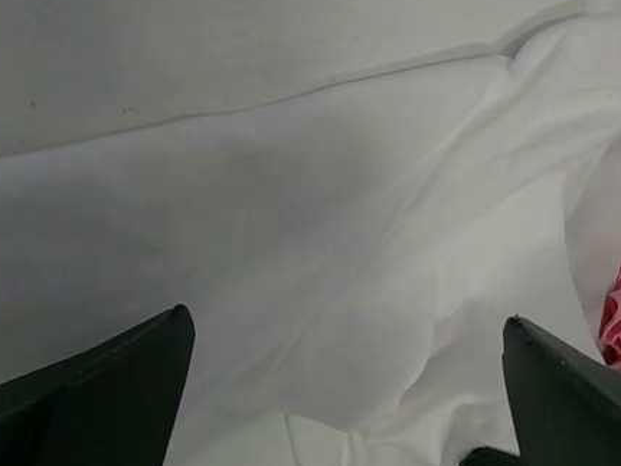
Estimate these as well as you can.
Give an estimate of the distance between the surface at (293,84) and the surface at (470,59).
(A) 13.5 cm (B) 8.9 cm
(B)
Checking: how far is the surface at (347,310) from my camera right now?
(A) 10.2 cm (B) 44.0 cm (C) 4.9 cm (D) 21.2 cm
(D)
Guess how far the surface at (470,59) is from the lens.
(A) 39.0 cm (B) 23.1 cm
(B)
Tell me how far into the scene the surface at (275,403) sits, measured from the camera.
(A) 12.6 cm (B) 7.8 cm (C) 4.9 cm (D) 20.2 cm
(D)
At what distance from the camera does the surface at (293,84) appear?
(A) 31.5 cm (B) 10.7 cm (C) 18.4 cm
(C)
